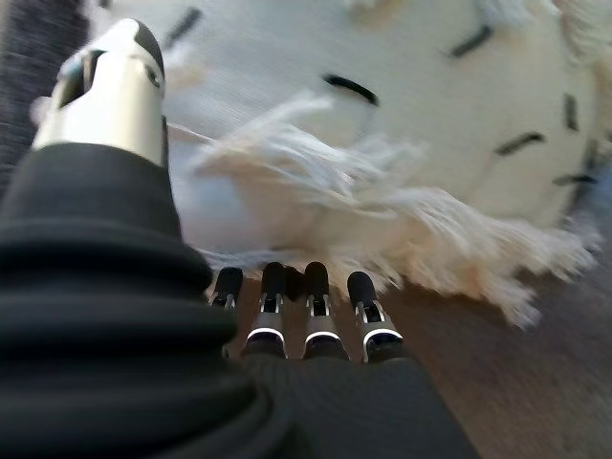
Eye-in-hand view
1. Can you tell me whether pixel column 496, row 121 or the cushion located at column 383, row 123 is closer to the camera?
cushion located at column 383, row 123
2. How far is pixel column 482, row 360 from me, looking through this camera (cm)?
33.5
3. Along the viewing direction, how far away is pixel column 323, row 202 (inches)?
5.0
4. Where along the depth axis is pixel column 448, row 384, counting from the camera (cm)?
36.1
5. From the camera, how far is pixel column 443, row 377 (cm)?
36.5
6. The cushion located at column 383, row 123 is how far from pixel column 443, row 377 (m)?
0.374
